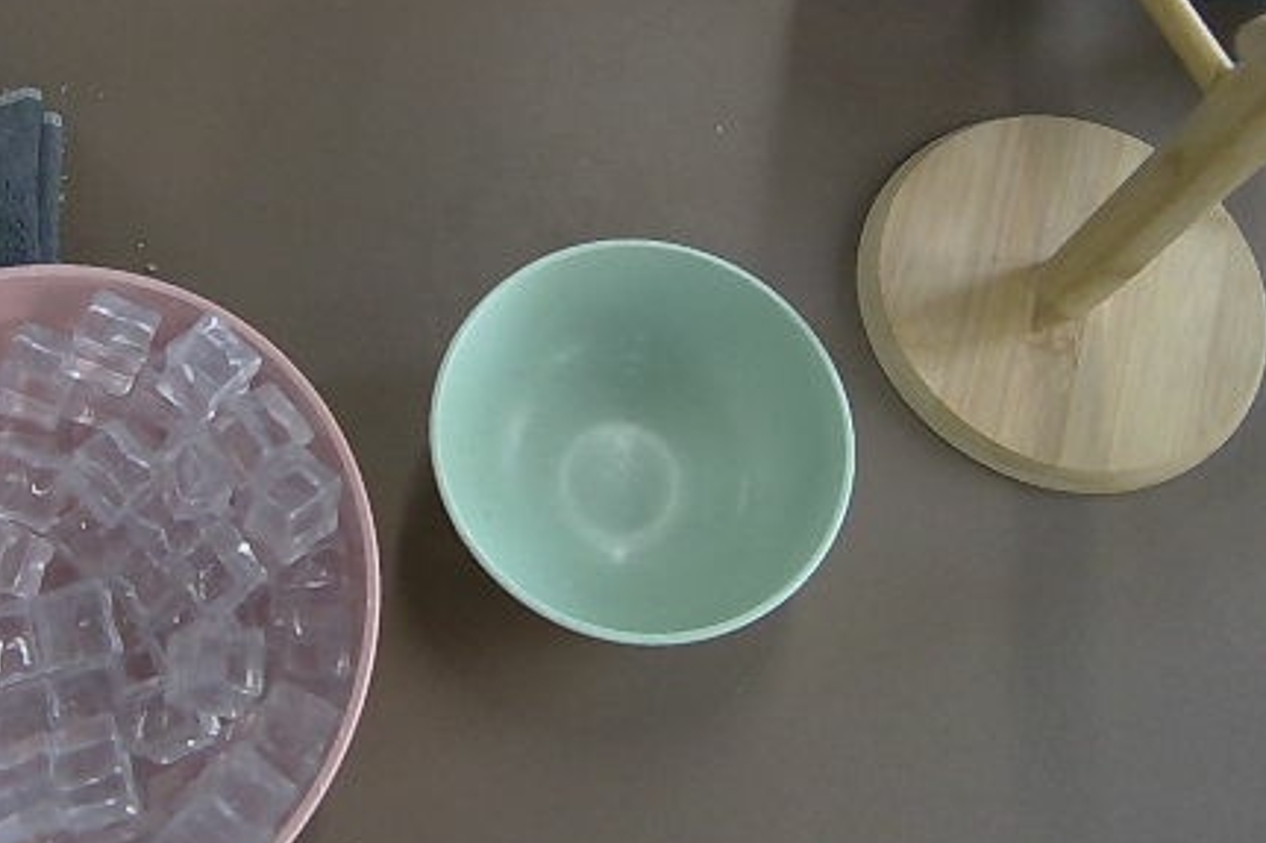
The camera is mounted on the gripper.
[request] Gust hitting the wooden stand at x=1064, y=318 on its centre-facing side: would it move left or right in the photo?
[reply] Right
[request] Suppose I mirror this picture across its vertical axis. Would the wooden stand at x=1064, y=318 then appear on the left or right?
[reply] Left
